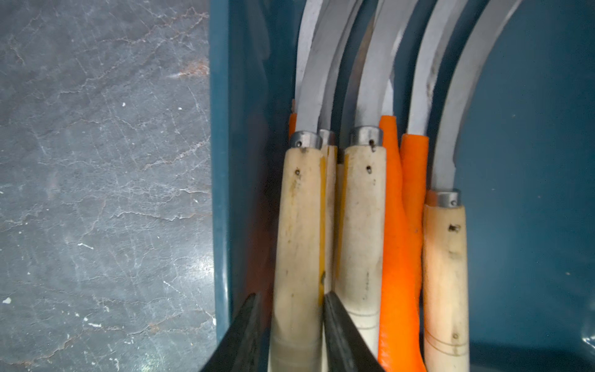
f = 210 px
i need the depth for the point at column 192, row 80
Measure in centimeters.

I'd say 15.1cm.

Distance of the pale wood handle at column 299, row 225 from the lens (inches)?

The depth is 3.5in.

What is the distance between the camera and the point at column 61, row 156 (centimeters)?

Depth: 17.4cm.

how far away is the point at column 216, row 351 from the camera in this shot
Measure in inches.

Close to 2.5in.

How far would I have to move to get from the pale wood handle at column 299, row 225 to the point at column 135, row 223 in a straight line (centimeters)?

Approximately 16.0cm.

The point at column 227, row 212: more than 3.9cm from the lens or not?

Yes.

